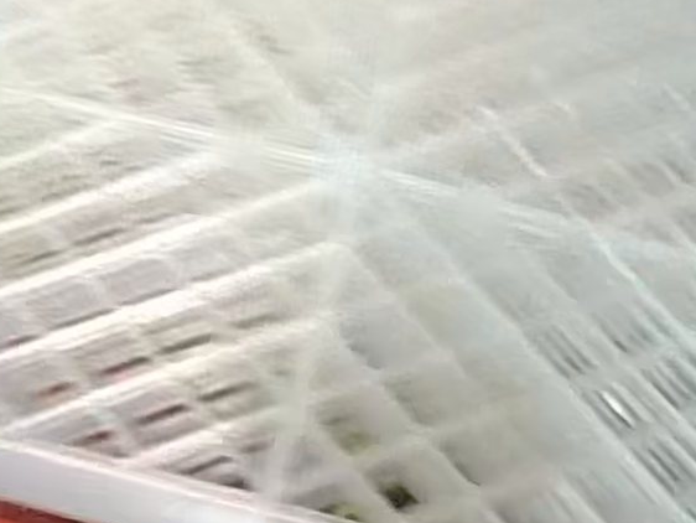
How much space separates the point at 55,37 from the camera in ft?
1.34

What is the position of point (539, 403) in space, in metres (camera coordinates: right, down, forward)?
(0.071, 0.053, 0.365)

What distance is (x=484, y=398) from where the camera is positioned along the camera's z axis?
367 millimetres

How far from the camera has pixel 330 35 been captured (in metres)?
0.41

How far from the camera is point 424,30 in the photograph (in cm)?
40.9

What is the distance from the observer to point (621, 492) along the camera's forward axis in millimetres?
360

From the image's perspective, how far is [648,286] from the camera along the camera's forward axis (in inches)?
15.45

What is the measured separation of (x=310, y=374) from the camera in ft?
1.19

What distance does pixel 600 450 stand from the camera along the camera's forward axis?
1.181ft

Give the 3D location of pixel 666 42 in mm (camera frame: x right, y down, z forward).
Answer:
(138, -95, 423)

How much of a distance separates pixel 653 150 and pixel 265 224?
0.17 meters

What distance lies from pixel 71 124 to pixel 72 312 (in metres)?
0.08

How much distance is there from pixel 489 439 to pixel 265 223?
121 millimetres

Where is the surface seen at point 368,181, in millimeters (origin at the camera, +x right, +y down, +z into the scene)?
(8, -32, 395)

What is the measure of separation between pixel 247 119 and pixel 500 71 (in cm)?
10.8

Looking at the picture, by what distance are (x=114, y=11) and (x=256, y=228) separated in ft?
0.37

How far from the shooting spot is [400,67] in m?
0.41

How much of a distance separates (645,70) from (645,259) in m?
0.09
